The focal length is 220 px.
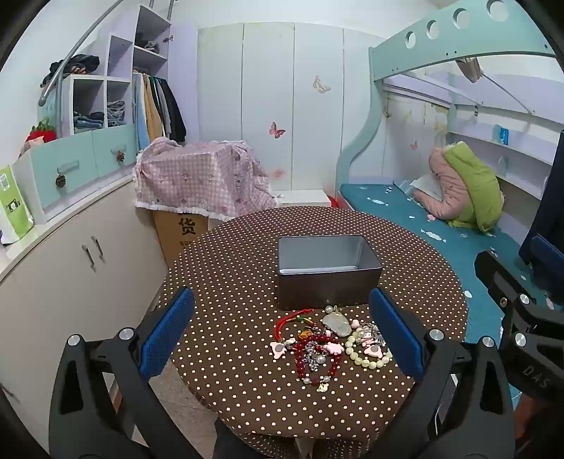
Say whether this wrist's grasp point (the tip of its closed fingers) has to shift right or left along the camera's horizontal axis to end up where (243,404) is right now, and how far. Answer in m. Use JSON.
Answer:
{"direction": "left", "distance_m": 0.040}

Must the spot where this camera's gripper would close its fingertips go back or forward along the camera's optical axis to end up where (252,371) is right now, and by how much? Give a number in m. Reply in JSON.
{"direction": "forward", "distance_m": 0.074}

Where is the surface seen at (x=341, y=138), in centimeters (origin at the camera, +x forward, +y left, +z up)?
(158.1, -46.9, 71.2)

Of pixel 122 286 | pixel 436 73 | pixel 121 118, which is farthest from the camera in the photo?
pixel 436 73

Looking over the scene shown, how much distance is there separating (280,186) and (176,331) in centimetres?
173.0

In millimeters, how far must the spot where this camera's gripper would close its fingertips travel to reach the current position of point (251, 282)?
228

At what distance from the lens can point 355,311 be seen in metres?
0.284

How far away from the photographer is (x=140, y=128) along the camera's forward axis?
3.179 ft

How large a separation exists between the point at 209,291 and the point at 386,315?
296mm

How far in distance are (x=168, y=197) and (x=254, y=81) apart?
108.3 cm

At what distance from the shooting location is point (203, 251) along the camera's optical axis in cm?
42.6

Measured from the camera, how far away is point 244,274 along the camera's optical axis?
0.364m

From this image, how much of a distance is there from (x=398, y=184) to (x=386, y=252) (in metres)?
1.566

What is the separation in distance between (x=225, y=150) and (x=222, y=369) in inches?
44.11

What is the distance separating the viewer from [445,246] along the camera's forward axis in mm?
897

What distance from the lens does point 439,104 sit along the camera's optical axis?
1.333m

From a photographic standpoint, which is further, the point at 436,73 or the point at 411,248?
the point at 436,73

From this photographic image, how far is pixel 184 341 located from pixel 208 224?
0.890m

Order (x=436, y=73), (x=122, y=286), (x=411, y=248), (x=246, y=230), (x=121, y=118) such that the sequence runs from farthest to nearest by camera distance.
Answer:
(x=436, y=73)
(x=121, y=118)
(x=122, y=286)
(x=246, y=230)
(x=411, y=248)

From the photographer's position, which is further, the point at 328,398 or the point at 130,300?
the point at 130,300

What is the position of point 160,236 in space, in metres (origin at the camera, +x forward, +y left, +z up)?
(1.151, 0.726, -0.051)

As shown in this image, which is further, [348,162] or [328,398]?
[348,162]

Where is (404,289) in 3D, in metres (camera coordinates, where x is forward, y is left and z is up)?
(0.312, -0.205, -0.104)

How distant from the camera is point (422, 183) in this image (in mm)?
1343

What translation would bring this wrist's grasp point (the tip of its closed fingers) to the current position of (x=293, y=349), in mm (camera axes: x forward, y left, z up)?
(98, -14, -111)

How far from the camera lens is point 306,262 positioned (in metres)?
0.363

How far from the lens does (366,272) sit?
0.265m
